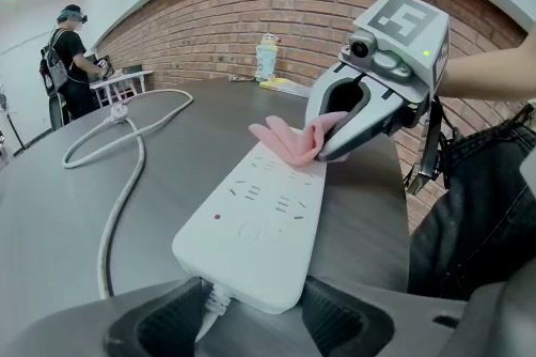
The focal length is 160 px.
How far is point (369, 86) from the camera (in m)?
0.121
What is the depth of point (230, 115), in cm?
32.1
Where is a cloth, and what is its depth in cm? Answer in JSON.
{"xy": [296, 150], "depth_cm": 15.3}
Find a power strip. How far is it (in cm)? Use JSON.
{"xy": [248, 241], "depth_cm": 10.1}
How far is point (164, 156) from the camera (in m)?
0.205
